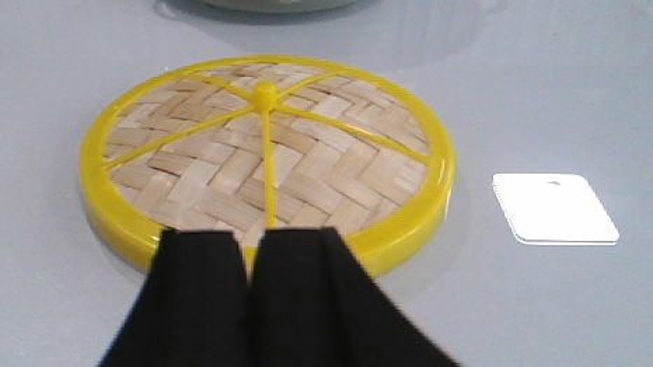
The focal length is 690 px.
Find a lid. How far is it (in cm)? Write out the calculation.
Position in the image: (244, 146)
Edges: (80, 157), (453, 168)
Span in pixels = sqrt((453 - 80)^2 + (168 - 157)^2) = 373 px
Physical span: about 21.4 cm
Depth = focal length * physical span / span in pixels = 690 * 21.4 / 373 = 39.6 cm
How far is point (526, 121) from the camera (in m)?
0.469
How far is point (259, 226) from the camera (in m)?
0.341
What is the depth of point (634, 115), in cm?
47.4
